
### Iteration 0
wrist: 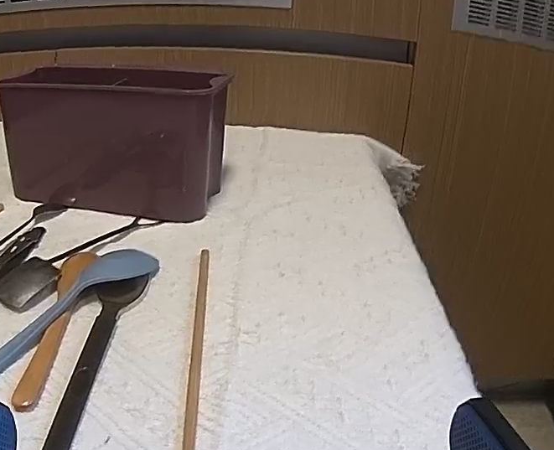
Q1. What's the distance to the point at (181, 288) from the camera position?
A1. About 32.1 cm.

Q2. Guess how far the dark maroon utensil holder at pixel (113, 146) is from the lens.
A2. About 37.1 cm.

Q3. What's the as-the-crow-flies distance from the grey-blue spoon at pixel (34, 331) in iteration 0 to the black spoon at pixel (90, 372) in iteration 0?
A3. About 4.7 cm.

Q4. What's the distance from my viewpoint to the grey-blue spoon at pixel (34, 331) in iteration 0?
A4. About 26.3 cm.


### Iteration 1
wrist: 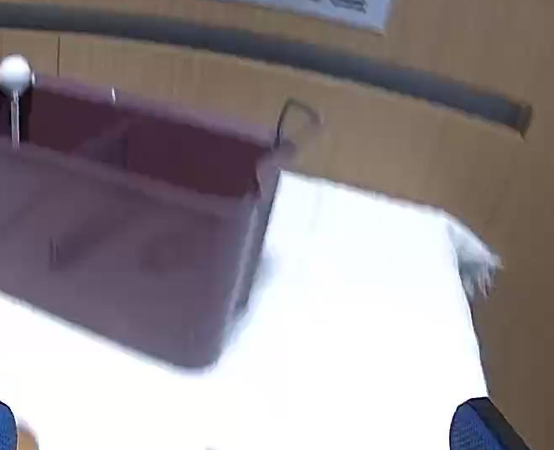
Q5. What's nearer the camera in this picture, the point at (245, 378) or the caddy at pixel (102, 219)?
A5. The caddy at pixel (102, 219).

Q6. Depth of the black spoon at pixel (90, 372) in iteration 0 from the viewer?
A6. About 24.5 cm.

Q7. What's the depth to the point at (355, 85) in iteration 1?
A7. About 43.6 cm.

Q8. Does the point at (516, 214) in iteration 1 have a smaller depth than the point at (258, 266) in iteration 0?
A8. No.

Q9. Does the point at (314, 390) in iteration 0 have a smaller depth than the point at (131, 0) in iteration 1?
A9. Yes.

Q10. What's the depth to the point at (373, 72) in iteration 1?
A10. About 43.2 cm.

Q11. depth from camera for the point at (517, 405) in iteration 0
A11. About 88.6 cm.

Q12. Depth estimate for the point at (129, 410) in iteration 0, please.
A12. About 23.1 cm.

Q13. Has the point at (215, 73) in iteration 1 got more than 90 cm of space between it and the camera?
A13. No.

